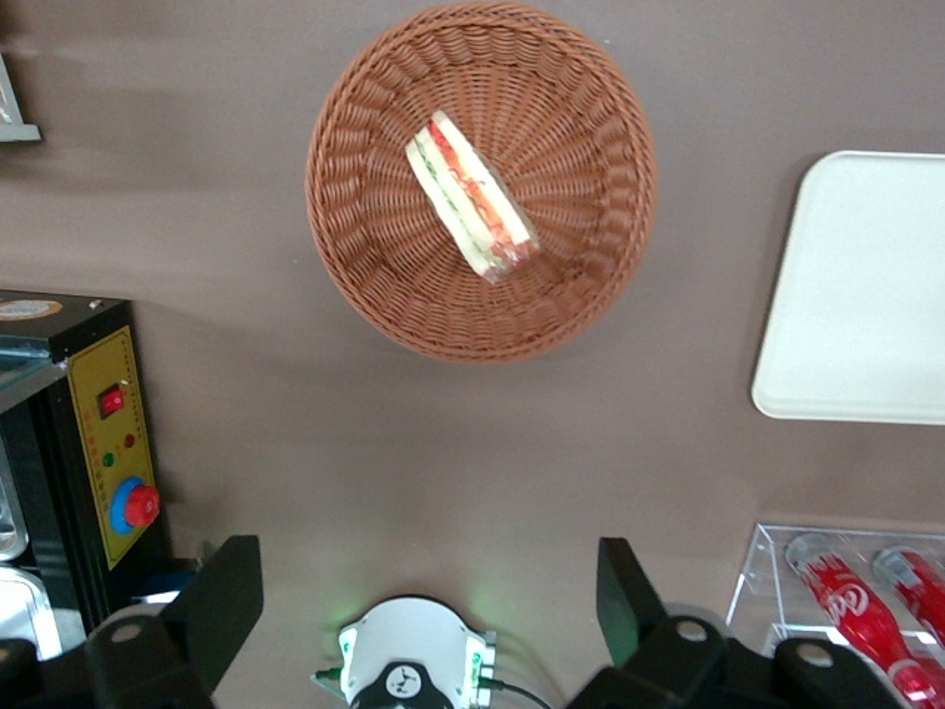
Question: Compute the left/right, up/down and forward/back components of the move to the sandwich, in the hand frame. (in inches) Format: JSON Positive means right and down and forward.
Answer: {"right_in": 0, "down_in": -5, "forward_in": 12}

